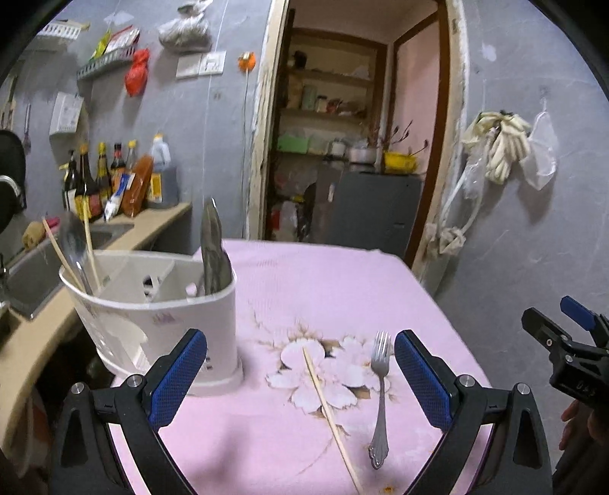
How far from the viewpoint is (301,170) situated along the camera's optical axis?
184.9cm

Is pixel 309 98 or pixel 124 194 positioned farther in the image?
pixel 309 98

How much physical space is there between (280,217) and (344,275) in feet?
4.280

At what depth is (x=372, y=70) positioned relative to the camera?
4.765ft

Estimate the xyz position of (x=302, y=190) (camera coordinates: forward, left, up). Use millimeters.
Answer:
(1885, -12, 619)

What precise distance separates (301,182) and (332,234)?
83.5cm

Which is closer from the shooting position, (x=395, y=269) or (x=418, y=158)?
(x=395, y=269)

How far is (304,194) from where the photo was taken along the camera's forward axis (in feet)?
5.858

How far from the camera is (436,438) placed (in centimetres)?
16.5

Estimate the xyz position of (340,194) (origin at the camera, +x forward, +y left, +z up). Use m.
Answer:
(1.137, -0.201, 0.357)

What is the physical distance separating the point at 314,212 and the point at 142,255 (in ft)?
4.768

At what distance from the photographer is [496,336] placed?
567 millimetres

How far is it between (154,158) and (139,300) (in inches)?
23.82

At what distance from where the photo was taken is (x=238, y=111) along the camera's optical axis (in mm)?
614

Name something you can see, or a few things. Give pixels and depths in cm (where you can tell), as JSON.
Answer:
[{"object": "wooden chopstick", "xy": [327, 408], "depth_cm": 20.2}, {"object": "white utensil holder", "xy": [160, 308], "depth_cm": 13.8}, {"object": "pink tablecloth", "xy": [324, 289], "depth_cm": 39.2}, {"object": "sink", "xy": [34, 266]}, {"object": "doorway", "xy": [342, 152]}, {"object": "silver fork", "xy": [380, 364], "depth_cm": 26.5}]

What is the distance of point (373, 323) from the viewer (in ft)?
1.094

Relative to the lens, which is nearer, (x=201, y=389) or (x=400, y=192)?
(x=201, y=389)

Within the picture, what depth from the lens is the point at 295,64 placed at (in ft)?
4.694
